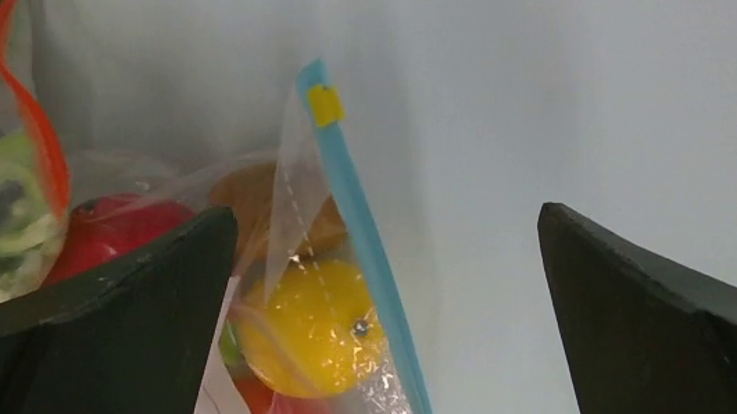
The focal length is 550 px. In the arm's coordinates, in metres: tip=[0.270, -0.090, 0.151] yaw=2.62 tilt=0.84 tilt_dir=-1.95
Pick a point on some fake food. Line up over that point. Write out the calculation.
Fake food: pixel (311, 331)
Where the gripper would land: (421, 168)
Error right in the image: about -0.039 m
Error up in the image: about -0.062 m
Image right, in the arm's axes = (cos(yaw), sin(yaw)) = (cos(2.62), sin(2.62)) = (-0.867, 0.498)
Image up, in the arm's axes = (-sin(yaw), cos(yaw)) = (-0.498, -0.867)
Move = error right * image right + error up * image up = -0.039 * (-0.867, 0.498) + (-0.062) * (-0.498, -0.867) = (0.065, 0.034) m
Goal = tip + move = (0.270, -0.090) + (0.065, 0.034) = (0.335, -0.056) m
Distance to move = sqrt(0.065^2 + 0.034^2) = 0.073 m
Lined up already (within 0.02 m)? 0.073 >= 0.02, so no
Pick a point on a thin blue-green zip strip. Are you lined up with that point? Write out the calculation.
Thin blue-green zip strip: pixel (360, 229)
Where the gripper would land: (421, 168)
Error right in the image: about -0.014 m
Error up in the image: about -0.014 m
Image right, in the arm's axes = (cos(yaw), sin(yaw)) = (cos(2.62), sin(2.62)) = (-0.867, 0.498)
Image up, in the arm's axes = (-sin(yaw), cos(yaw)) = (-0.498, -0.867)
Move = error right * image right + error up * image up = -0.014 * (-0.867, 0.498) + (-0.014) * (-0.498, -0.867) = (0.019, 0.005) m
Goal = tip + move = (0.270, -0.090) + (0.019, 0.005) = (0.289, -0.085) m
Distance to move = sqrt(0.019^2 + 0.005^2) = 0.01965 m
Lined up (within 0.02 m)? 0.01965 < 0.02, so yes
